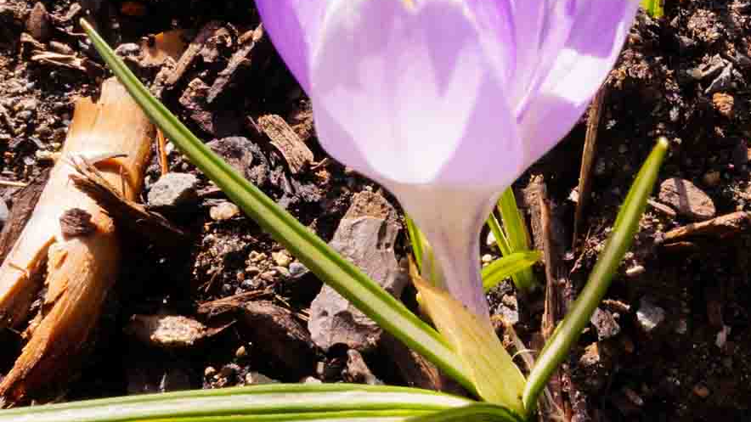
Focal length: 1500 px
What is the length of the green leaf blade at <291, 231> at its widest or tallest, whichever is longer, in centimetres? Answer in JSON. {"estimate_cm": 7.5}
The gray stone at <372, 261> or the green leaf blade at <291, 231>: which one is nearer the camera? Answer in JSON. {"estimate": "green leaf blade"}
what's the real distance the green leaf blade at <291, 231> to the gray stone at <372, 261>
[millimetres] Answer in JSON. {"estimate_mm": 46}
